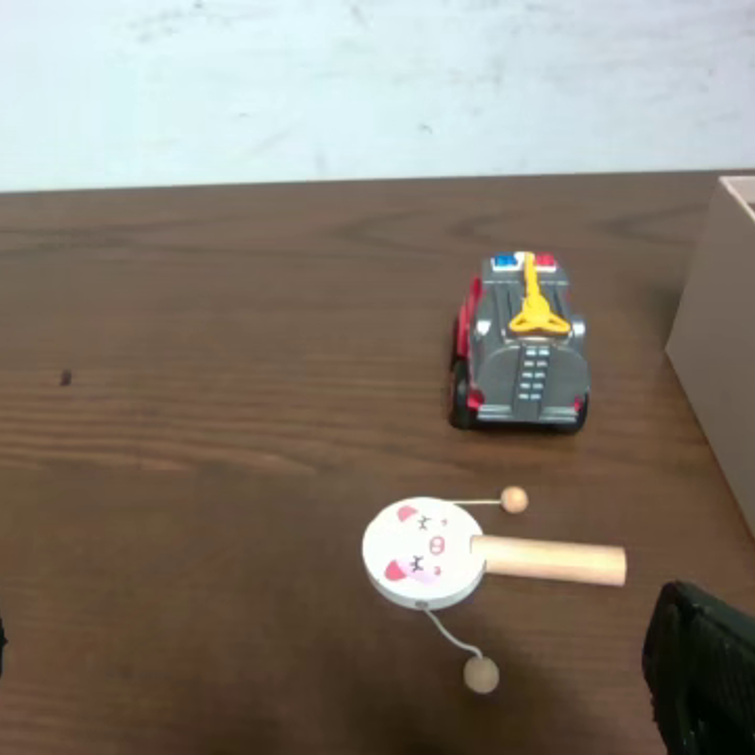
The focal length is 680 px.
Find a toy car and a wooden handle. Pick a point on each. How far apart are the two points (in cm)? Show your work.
Toy car: pixel (519, 353), depth ≈ 30.4 cm
Wooden handle: pixel (542, 558), depth ≈ 27.2 cm
Difference in the image plane ≈ 8.4 cm
Depth difference = 30.4 − 27.2 = 3.2 cm
Distance = √(difference in the image plane² + depth difference²) = √(8.4² + 3.2²) = 9.0 cm
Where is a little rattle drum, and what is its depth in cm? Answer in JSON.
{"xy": [428, 554], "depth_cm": 27.9}
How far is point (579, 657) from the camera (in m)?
0.25
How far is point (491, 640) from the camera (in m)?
0.26
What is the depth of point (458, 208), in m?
0.55
